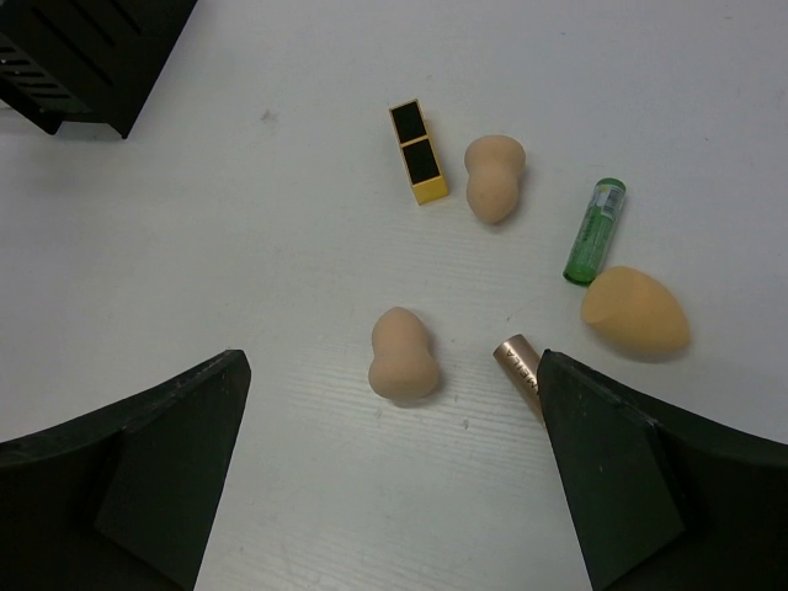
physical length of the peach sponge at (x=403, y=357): 0.054 meters
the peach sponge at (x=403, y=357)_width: 0.034 meters
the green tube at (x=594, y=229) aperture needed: 0.019 meters
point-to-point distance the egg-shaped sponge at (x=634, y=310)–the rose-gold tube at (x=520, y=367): 0.064 meters
